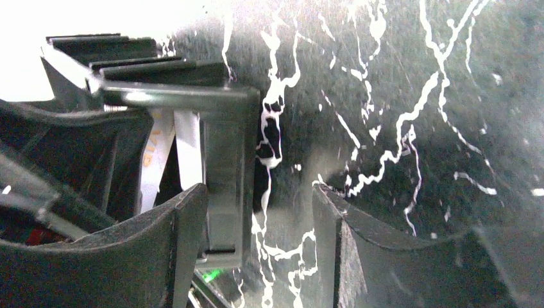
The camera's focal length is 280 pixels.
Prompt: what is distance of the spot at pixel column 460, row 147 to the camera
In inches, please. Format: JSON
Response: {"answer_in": 3.9}

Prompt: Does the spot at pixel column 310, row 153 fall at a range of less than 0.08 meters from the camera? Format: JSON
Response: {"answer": false}

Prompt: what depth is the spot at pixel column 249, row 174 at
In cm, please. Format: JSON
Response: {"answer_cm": 15.9}

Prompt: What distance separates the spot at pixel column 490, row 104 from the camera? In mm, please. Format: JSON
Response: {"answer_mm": 89}

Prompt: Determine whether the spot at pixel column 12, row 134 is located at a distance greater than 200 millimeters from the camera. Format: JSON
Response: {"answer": false}

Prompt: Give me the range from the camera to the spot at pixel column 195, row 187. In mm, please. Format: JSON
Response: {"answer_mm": 135}

